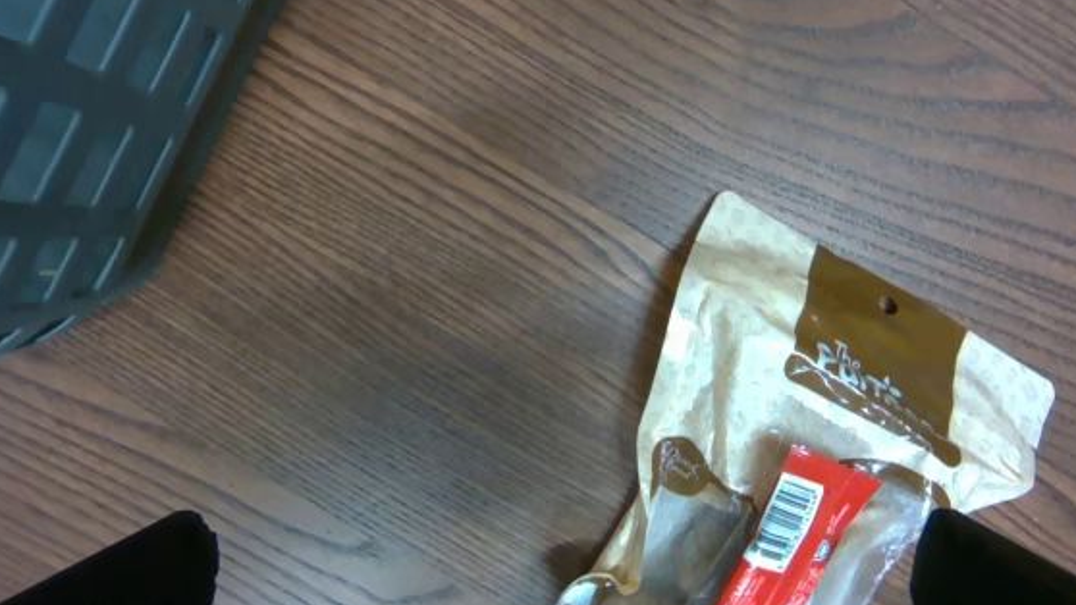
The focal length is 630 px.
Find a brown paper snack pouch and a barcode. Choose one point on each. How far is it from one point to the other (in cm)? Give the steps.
Brown paper snack pouch: at (812, 361), depth: about 21.2 cm
Barcode: at (797, 496), depth: about 20.3 cm
Offset in the image plane: about 4.4 cm
Depth offset = 21.2 - 20.3 = 0.9 cm
Distance = sqrt(offset in the image plane^2 + depth offset^2) = sqrt(4.4^2 + 0.9^2) = 4.5 cm
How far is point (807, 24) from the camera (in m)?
0.236
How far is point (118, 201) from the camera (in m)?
0.188
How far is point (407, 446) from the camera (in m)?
0.254
